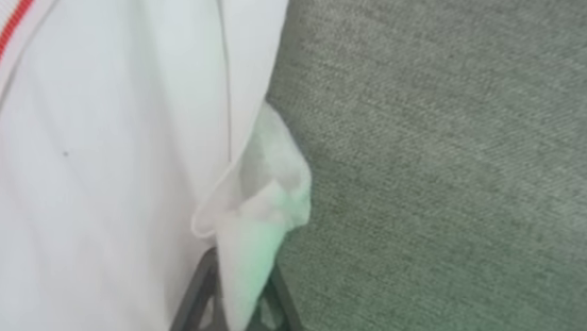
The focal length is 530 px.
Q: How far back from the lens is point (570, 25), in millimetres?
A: Maybe 123 millimetres.
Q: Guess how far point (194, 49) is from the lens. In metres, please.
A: The depth is 0.110 metres.
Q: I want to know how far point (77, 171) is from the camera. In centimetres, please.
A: Around 11.1 centimetres.
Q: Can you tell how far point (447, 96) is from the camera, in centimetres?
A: It's 12.4 centimetres away.
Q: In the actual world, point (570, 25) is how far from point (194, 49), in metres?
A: About 0.083 metres, straight-line.
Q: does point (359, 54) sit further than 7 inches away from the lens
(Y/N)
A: N
